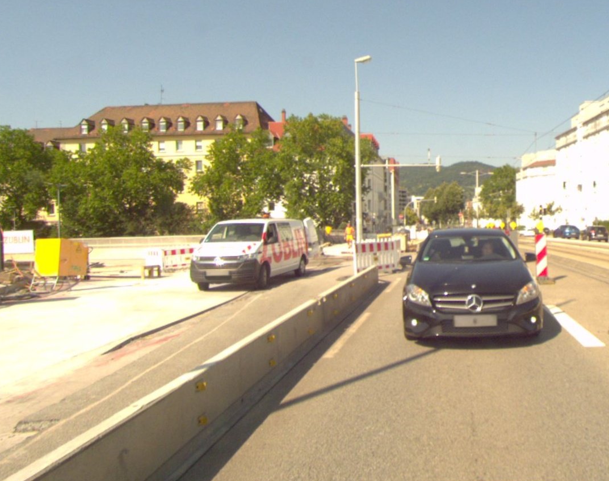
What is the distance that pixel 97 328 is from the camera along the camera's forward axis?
10.9 m

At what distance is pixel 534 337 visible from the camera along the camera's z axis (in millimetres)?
5573

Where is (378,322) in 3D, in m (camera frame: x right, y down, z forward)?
(1.34, 1.40, 8.81)

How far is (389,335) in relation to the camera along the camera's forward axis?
7.67 meters

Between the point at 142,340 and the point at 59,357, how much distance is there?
1223mm

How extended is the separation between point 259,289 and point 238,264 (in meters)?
0.92

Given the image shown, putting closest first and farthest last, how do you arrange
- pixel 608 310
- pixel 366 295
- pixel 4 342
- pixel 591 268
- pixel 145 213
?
1. pixel 608 310
2. pixel 4 342
3. pixel 366 295
4. pixel 591 268
5. pixel 145 213

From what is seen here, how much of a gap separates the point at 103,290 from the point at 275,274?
18.3 ft

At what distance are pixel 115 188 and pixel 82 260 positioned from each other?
5678 cm

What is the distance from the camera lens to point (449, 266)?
26.3 feet

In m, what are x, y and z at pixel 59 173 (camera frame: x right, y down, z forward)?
(-28.79, -8.49, 76.01)

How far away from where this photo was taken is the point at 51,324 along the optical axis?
1160 cm

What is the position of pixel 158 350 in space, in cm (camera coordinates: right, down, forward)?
(-200, 163, 868)

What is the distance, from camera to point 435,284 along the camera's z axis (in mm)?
6282

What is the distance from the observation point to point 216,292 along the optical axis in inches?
620

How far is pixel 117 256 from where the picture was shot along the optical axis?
1740 inches

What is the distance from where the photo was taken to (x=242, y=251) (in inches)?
579

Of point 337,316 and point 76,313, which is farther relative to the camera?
point 76,313

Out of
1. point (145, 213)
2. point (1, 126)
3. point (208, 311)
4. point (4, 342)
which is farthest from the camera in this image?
point (1, 126)

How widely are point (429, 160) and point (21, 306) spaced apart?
75.0ft

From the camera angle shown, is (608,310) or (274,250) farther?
(274,250)

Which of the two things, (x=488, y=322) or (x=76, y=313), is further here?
(x=76, y=313)

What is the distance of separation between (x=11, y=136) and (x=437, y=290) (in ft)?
287
